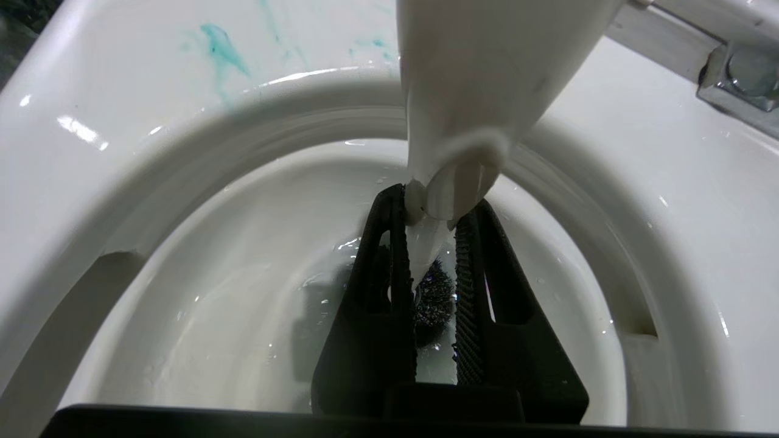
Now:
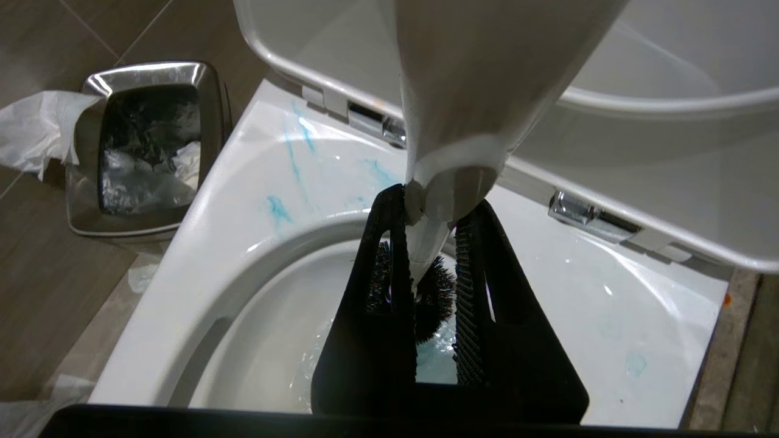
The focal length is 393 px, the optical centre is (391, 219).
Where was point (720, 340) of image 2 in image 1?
hidden
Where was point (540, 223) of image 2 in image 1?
[680, 108]
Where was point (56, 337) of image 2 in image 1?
out of view
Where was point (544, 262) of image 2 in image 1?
[691, 172]
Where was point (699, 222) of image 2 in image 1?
out of view
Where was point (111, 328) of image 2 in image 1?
hidden
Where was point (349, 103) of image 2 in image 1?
out of view
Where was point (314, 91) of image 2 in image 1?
out of view
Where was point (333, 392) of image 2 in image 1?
on the gripper
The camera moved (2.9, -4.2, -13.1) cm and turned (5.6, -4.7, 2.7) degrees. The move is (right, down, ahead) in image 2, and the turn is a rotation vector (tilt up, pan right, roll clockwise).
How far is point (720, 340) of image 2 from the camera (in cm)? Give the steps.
In image 1: hidden, so can't triangulate
Estimated depth ~ 63.4 cm
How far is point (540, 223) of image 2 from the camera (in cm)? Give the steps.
In image 1: (680, 108)
Lens distortion: small
With the camera's turn undone = (680, 108) rotated by (-5.6, 4.7, -2.7) degrees = (720, 128)
Disparity in x = 720 - 540 = 180 px
Pixels from centre = 720 - 391 = 329 px
Depth = (focal length * move right - pixels from centre * move ahead) / disparity = (393 * 2.9 - 329 * (-13.1)) / 180 = (1139.7 - (-4309.9)) / 180 = 5449.6 / 180 = 30.3 cm
